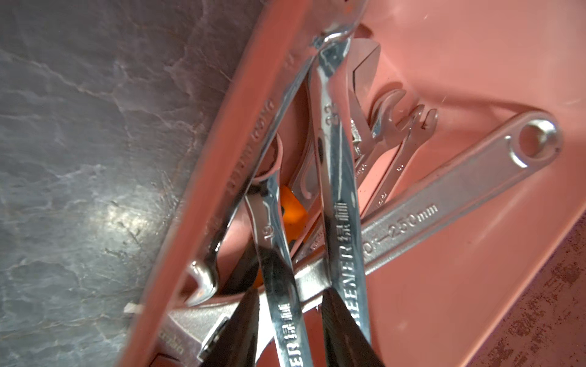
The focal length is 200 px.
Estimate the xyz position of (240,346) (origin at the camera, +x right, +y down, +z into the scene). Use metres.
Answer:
(-0.016, 0.048, 0.064)

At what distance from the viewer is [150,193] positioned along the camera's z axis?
0.334ft

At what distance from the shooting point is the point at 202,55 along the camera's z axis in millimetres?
91

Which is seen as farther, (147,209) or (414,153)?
(414,153)

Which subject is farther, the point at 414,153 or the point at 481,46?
the point at 414,153

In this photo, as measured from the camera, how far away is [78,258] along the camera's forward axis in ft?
0.322

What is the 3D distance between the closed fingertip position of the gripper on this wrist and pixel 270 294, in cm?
1.1

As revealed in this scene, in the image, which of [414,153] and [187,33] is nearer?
[187,33]

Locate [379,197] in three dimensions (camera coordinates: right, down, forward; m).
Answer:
(0.069, 0.012, 0.160)

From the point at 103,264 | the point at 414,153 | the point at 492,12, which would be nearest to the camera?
the point at 492,12

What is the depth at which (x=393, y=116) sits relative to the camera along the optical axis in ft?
0.444

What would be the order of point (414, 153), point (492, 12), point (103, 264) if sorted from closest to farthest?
point (492, 12) < point (103, 264) < point (414, 153)

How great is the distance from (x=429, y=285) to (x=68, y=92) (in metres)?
0.206

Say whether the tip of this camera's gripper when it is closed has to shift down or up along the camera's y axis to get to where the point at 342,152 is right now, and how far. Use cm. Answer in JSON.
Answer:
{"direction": "up", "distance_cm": 6.3}

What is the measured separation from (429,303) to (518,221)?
2.62 inches

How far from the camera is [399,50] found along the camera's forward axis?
11.2 cm

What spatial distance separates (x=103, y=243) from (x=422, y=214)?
162 mm

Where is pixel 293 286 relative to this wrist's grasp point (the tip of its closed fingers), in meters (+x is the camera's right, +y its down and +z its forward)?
(0.001, -0.002, 0.006)

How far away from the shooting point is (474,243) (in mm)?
124

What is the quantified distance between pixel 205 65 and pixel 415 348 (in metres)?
0.191

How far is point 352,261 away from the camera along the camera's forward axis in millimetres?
100

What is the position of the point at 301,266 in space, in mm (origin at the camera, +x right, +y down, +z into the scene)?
(6, 41, 108)

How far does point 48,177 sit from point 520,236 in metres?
0.230

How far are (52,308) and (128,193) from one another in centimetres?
6.7

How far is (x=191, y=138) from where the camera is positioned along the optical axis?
0.100 metres

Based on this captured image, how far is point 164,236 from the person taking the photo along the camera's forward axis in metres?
0.112

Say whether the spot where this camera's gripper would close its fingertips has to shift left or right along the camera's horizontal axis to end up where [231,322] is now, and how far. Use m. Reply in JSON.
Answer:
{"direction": "left", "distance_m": 0.021}
